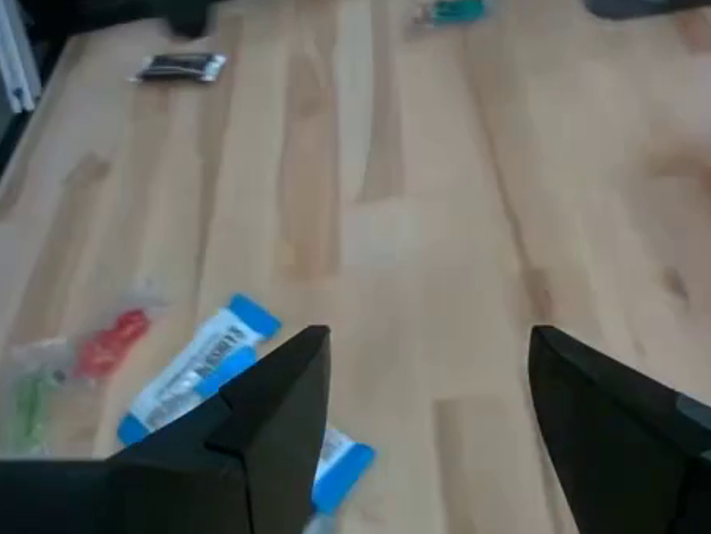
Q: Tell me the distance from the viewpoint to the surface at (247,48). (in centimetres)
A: Somewhere near 44.8 centimeters.
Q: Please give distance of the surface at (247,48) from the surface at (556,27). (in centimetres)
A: Estimated: 25.2 centimeters.
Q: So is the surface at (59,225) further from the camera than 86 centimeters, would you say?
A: No
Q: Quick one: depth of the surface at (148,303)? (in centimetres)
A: 31.8 centimeters.
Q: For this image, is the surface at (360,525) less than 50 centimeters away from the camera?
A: Yes
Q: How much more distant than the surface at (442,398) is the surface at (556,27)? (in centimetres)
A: 12.6 centimeters behind.
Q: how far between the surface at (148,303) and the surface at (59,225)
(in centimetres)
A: 11.3 centimeters or so.
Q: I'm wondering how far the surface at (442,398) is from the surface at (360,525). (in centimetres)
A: Straight line: 6.6 centimeters.
